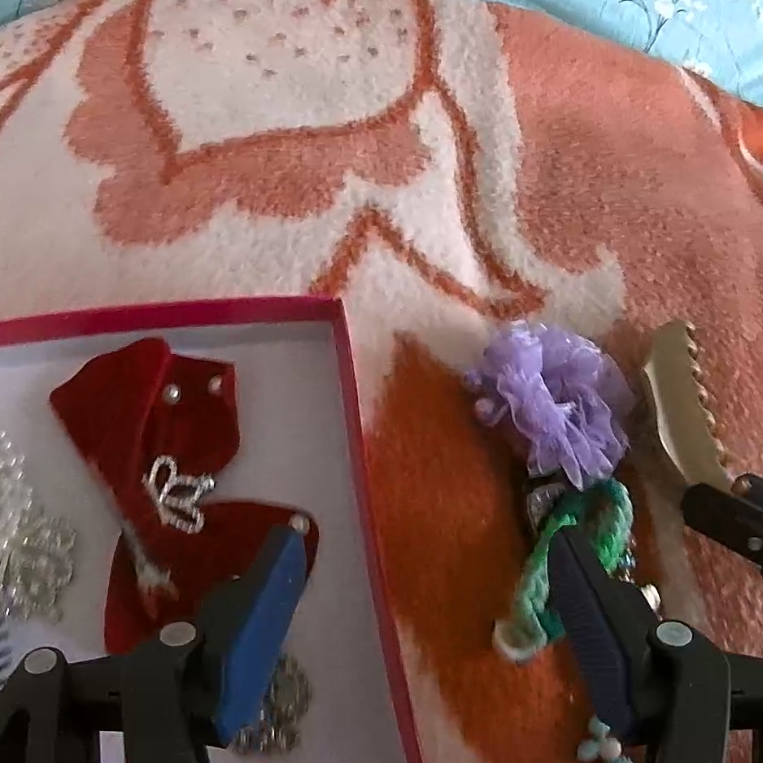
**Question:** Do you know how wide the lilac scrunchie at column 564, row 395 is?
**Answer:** Side to side, the width of the lilac scrunchie at column 564, row 395 is about 7.7 cm.

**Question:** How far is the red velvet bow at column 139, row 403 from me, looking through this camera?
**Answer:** The z-distance from the camera to the red velvet bow at column 139, row 403 is 15.4 cm.

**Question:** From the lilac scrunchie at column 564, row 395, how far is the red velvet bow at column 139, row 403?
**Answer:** In the real scene, the lilac scrunchie at column 564, row 395 and the red velvet bow at column 139, row 403 are separated by 16.3 cm, point to point.

